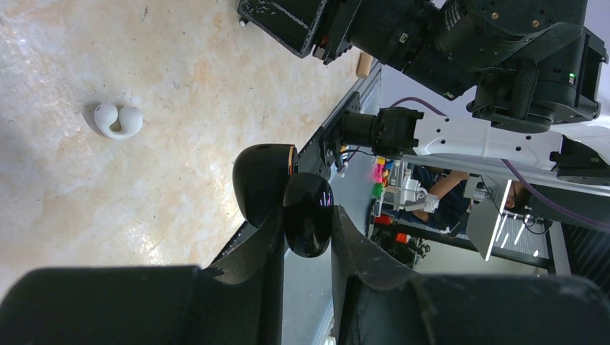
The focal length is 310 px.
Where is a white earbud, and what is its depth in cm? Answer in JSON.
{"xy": [130, 116], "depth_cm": 19.8}
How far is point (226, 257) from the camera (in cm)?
8.6
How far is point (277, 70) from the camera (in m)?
0.37
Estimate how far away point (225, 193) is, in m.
0.32
